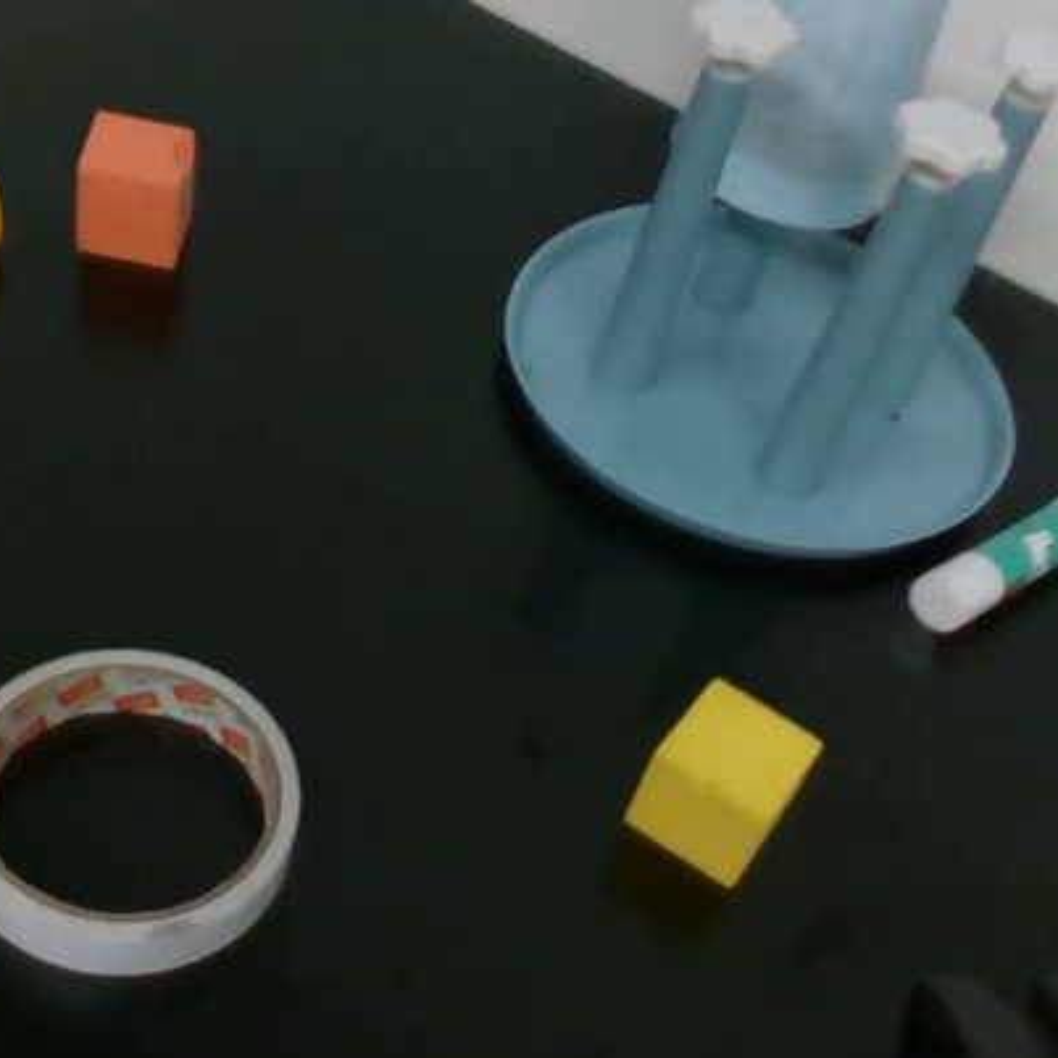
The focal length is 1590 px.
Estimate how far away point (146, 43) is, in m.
0.632
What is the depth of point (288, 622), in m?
0.462
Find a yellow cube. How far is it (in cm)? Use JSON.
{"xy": [727, 769], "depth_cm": 41.1}
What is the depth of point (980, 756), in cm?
47.2
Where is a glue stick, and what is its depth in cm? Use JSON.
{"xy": [959, 590], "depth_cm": 49.3}
